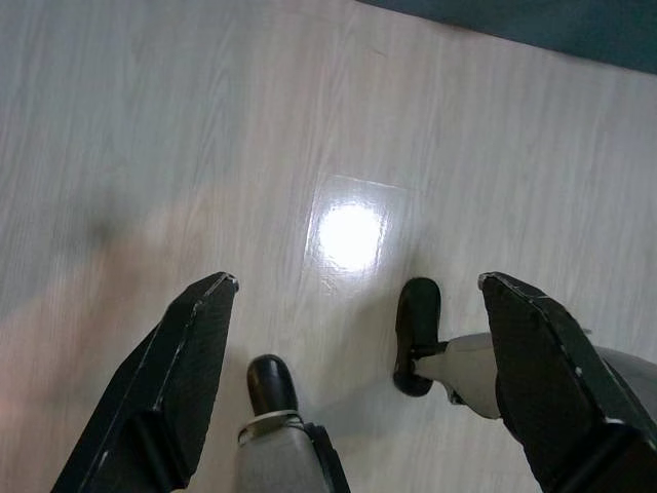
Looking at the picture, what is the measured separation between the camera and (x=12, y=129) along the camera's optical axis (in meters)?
0.639

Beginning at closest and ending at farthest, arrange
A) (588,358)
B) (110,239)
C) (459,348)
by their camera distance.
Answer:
(588,358) < (459,348) < (110,239)

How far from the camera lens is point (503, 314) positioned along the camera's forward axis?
0.100 meters

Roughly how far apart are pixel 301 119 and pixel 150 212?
28.7cm

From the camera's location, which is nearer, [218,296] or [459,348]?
[218,296]

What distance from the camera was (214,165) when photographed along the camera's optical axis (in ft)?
2.221

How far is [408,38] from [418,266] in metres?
0.395

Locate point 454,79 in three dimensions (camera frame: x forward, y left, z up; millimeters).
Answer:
(729, -210, 286)

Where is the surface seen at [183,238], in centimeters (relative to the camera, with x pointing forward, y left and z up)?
(66.5, 24.1, 0.7)

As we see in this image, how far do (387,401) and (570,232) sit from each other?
45.0 centimetres

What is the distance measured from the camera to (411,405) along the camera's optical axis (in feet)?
2.337

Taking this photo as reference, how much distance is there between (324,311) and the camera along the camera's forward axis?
688 mm

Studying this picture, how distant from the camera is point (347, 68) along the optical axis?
2.322 feet

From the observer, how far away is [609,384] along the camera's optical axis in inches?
2.78

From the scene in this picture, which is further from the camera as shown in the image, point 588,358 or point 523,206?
point 523,206

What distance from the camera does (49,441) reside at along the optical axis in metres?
0.631

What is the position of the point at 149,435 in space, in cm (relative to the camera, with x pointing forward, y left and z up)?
(6.8, 3.1, -3.2)

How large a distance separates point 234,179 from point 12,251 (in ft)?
1.167

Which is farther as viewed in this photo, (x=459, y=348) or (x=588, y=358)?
(x=459, y=348)

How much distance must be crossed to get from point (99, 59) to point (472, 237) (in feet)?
2.241

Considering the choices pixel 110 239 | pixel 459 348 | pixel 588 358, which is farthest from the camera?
pixel 110 239

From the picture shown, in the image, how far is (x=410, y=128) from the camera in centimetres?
71.5

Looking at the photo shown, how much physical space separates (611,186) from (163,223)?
802 millimetres
